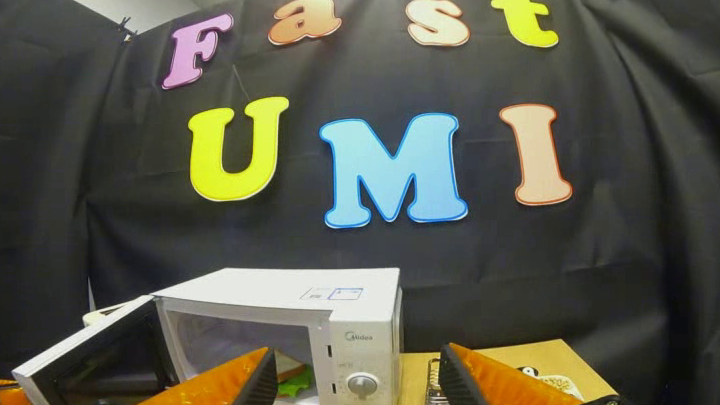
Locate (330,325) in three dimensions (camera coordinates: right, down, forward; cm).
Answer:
(-3.6, 17.0, 36.3)

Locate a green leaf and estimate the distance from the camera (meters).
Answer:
(297, 381), 0.452 meters

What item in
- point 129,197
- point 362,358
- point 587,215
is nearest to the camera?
point 362,358

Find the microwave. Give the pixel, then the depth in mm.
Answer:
(353,333), 358 mm

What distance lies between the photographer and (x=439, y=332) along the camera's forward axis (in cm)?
70.3

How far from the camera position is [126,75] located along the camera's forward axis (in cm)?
93.1

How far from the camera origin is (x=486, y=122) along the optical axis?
0.760 metres

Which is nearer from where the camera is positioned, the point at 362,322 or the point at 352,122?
the point at 362,322

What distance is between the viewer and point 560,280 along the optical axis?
0.668 m

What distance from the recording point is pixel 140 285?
796 mm

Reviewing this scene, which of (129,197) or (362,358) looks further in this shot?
(129,197)

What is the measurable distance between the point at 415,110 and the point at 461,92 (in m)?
0.142

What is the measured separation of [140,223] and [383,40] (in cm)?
95.3

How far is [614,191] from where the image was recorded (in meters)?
0.661

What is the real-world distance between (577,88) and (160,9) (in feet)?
8.644

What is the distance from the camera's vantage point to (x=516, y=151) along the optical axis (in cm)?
73.9

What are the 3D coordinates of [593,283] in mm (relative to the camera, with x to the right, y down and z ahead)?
(603, 226, 641)

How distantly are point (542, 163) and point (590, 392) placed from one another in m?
0.613

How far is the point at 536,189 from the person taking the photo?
71.8cm
